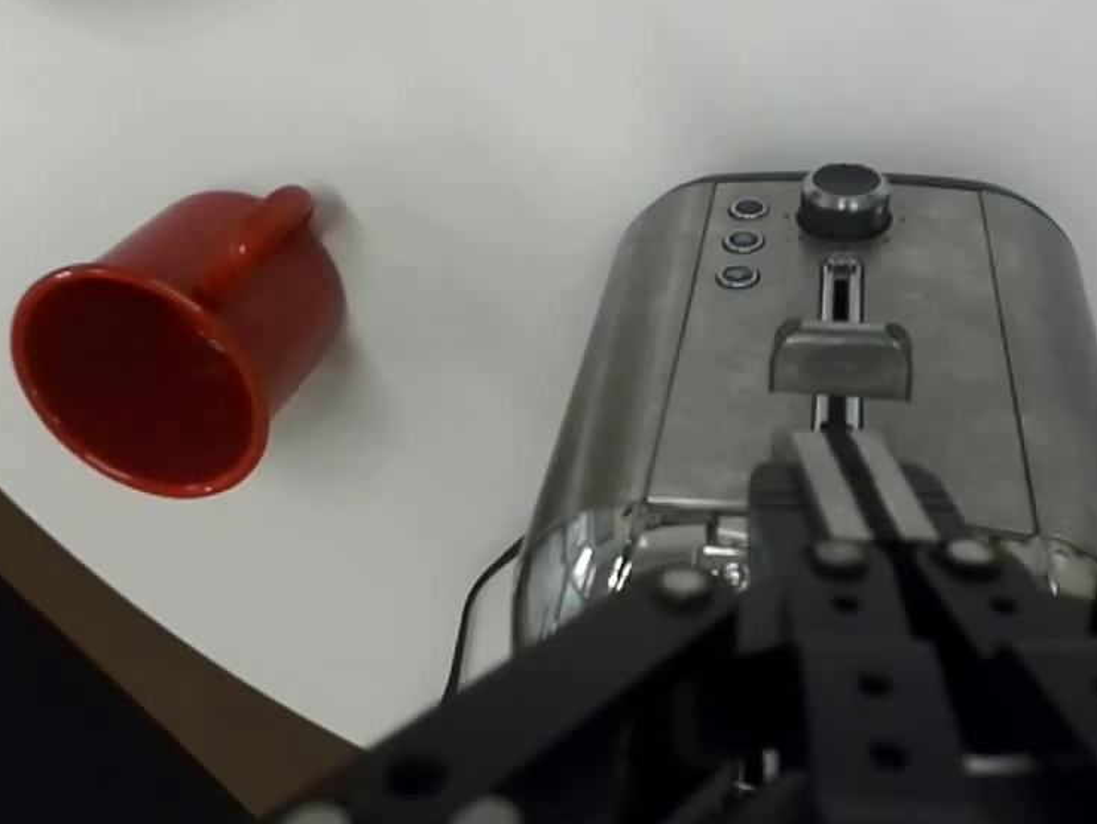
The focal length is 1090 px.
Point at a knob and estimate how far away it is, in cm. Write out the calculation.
Location: (845, 201)
Edges: (800, 203), (889, 203)
Span in the image = 889 - 800 = 89 px
Real span ~ 2.5 cm
Distance = focal length * real span / span in the image = 1090 * 2.5 / 89 = 30.6 cm
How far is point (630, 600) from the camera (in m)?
0.118
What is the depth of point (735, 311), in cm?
29.9
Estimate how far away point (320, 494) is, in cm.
49.5
